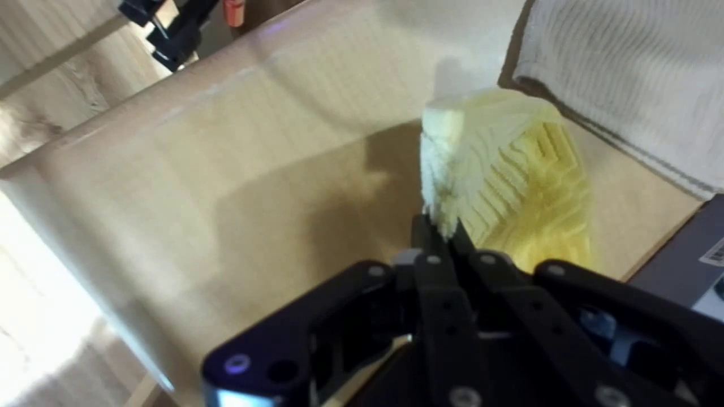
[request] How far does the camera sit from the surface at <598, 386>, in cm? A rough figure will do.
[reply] 7 cm
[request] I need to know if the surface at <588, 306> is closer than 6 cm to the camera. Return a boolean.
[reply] False
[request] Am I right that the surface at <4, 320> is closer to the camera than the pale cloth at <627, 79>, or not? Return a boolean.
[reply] False
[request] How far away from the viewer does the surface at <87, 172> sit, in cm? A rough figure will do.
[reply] 24 cm
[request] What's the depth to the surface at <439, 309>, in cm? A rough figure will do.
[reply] 10 cm
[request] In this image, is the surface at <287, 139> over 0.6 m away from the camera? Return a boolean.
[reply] False
